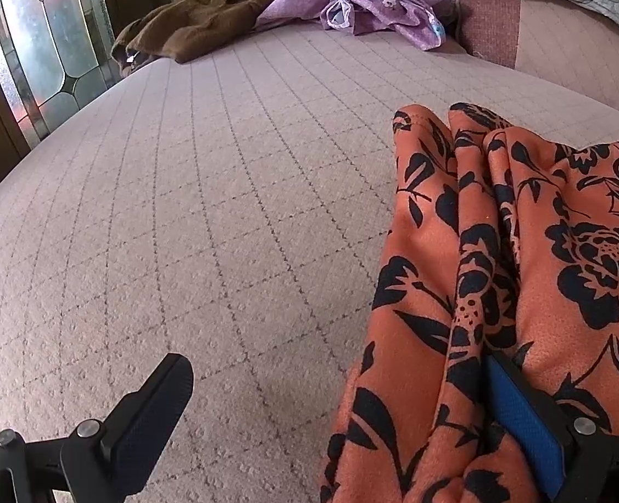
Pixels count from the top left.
Question: How much distance separates the camera from the spot at pixel (x=567, y=131)? A rough figure will do.
Answer: 10 inches

Question: Say which is nearer to the lens: the spot at pixel (x=345, y=142) or the spot at pixel (x=572, y=191).
Answer: the spot at pixel (x=572, y=191)

Question: How far off is the spot at pixel (x=581, y=106) from whoever took this picture? A rough figure will do.
Answer: 13 inches

Question: Which is the closer of the two, the spot at pixel (x=350, y=94) or the spot at pixel (x=586, y=226)?
Answer: the spot at pixel (x=586, y=226)

Question: Depth estimate for the spot at pixel (x=178, y=47), please. A rough figure will do.
Answer: 17 inches

Question: Not the pixel distance, the real one: how far is the spot at pixel (x=345, y=142) from the spot at pixel (x=350, y=94)? A rough figure will do.
Answer: 4 inches

Question: Can you measure the spot at pixel (x=586, y=226) to the spot at pixel (x=178, y=47)? A rough figure will do.
Answer: 22 inches

